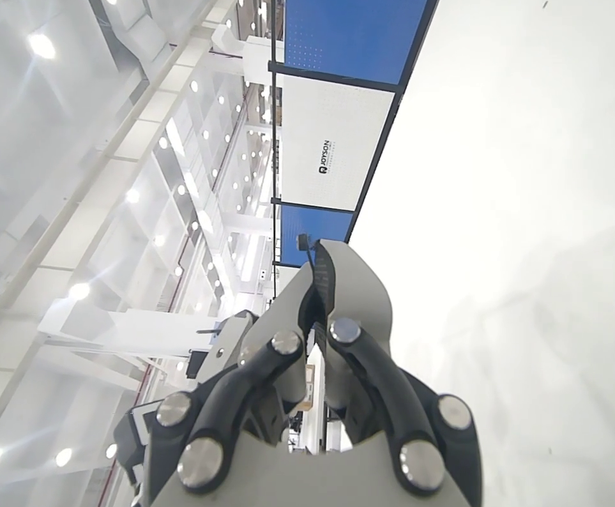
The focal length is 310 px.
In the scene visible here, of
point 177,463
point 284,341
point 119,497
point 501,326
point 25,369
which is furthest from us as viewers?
point 119,497

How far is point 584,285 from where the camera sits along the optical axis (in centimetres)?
12.0

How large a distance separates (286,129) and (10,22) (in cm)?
411.4

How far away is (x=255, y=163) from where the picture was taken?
7391mm

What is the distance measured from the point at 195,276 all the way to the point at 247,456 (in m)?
7.38

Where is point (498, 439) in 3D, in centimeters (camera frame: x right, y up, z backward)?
(10.9, -10.6, -15.2)

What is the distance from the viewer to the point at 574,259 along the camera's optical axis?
0.415ft

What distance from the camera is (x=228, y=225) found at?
7.17m

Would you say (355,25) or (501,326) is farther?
(355,25)

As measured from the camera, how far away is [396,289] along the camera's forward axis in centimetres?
34.2

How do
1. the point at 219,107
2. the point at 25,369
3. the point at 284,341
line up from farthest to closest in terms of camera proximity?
the point at 219,107 > the point at 25,369 > the point at 284,341

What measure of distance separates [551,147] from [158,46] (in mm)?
7305

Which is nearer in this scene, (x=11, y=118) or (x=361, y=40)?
(x=361, y=40)

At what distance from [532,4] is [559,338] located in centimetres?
20.2

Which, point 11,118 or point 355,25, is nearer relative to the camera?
point 355,25

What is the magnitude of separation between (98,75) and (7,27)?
1216 mm

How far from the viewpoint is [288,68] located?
2.16m

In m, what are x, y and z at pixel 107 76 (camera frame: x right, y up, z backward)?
(-3.316, 2.948, -5.106)

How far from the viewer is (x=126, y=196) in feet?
17.05

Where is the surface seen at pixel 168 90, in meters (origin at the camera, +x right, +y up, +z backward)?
(-2.532, 2.984, -5.590)

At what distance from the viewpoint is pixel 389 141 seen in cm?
47.6

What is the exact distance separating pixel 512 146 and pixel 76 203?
5.85 meters

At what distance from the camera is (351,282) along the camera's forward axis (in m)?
0.10
